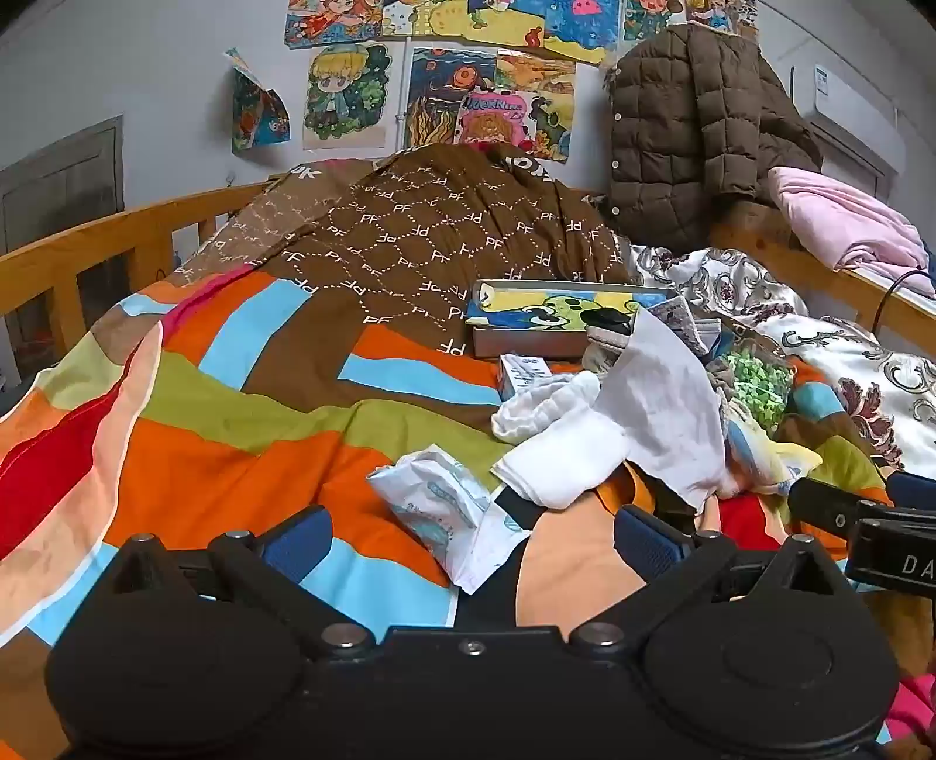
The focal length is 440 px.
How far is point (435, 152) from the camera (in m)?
0.936
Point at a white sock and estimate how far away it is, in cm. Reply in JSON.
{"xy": [527, 413], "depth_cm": 33.3}
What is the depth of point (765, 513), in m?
0.302
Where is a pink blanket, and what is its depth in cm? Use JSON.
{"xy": [830, 228], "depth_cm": 52.1}
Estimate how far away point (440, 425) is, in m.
0.330
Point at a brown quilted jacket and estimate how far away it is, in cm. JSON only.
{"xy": [703, 117], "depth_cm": 74.2}
